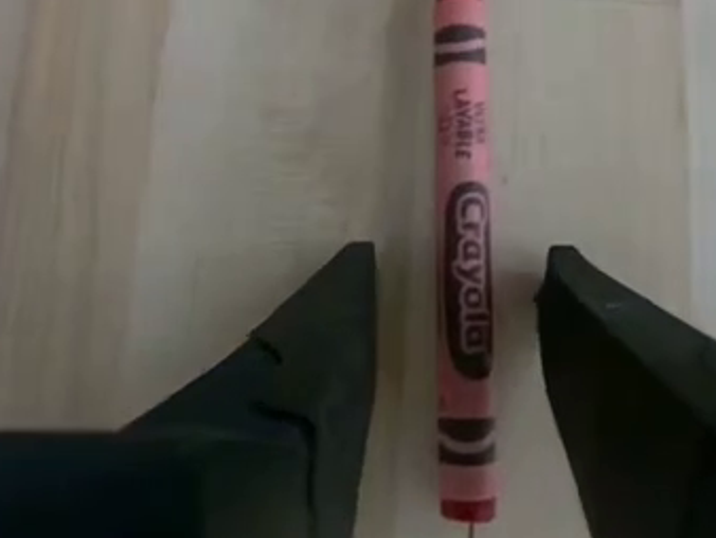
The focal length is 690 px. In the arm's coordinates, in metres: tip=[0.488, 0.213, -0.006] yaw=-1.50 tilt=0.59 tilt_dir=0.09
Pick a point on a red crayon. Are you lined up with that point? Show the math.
Red crayon: pixel (458, 20)
Where the gripper would land: (469, 289)
Error right in the picture ≈ -0.003 m
Error up in the picture ≈ 0.035 m
Picture right, in the arm's axes = (cos(yaw), sin(yaw)) = (cos(-1.50), sin(-1.50)) = (0.071, -0.997)
Picture up, in the arm's axes = (-sin(yaw), cos(yaw)) = (0.997, 0.071)
Move = error right × picture right + error up × picture up = -0.003 × (0.071, -0.997) + 0.035 × (0.997, 0.071) = (0.035, 0.005) m
Goal = tip + move = (0.488, 0.213) + (0.035, 0.005) = (0.523, 0.218) m
Distance to move = √(0.035² + 0.005²) = 0.035 m
Lined up (within 0.02 m)? 0.035 ≥ 0.02, so no
